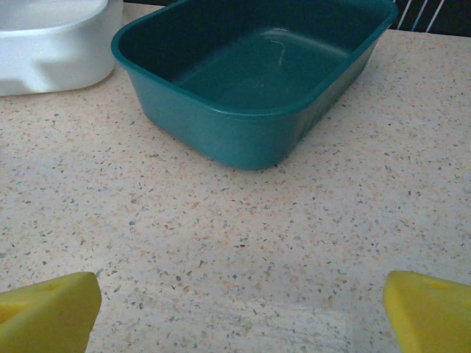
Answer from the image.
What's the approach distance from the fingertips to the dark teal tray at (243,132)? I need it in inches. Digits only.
4.0

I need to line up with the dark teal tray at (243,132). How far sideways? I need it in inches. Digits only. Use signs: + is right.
+0.1

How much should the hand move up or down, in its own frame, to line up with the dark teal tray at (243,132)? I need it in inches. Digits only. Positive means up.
+0.8

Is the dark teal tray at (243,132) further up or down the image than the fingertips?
up

